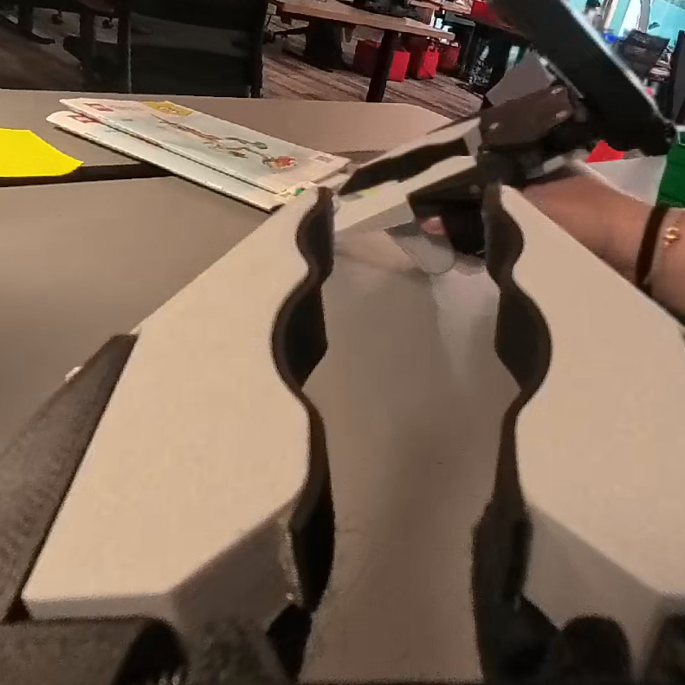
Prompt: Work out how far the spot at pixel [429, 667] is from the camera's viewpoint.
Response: Approx. 18.8 centimetres.

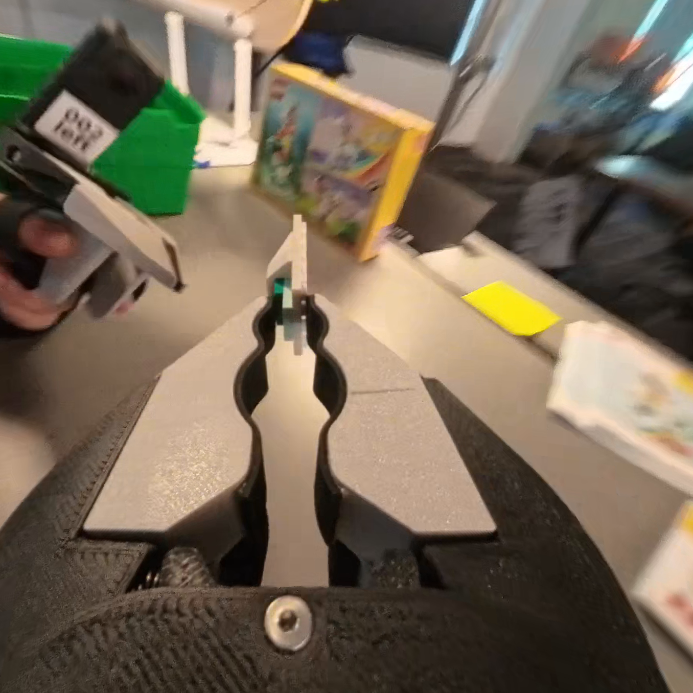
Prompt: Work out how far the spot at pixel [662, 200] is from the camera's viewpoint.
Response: Approx. 189.6 centimetres.

